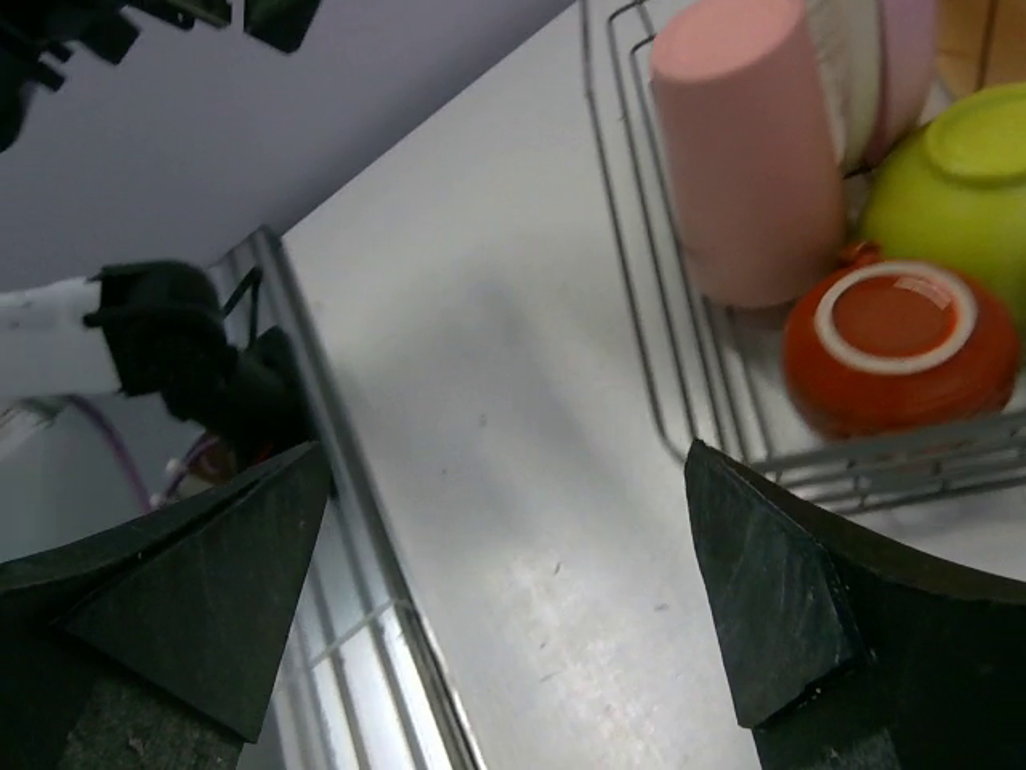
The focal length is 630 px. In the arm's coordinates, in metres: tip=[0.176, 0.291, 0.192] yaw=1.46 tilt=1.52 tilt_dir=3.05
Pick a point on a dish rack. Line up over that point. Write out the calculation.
Dish rack: pixel (710, 360)
Going straight down, the gripper lands at: (698, 645)
Error right in the image ≈ 0.031 m
Error up in the image ≈ 0.150 m
Image right, in the arm's axes = (cos(yaw), sin(yaw)) = (cos(1.46), sin(1.46)) = (0.111, 0.994)
Image up, in the arm's axes = (-sin(yaw), cos(yaw)) = (-0.994, 0.111)
Move = error right × image right + error up × image up = 0.031 × (0.111, 0.994) + 0.150 × (-0.994, 0.111) = (-0.146, 0.047) m
Target = tip + move = (0.176, 0.291) + (-0.146, 0.047) = (0.030, 0.338) m
Distance to move = √((-0.146)² + 0.047²) = 0.153 m
Lined up before the move (within 0.02 m)? 0.153 ≥ 0.02, so no
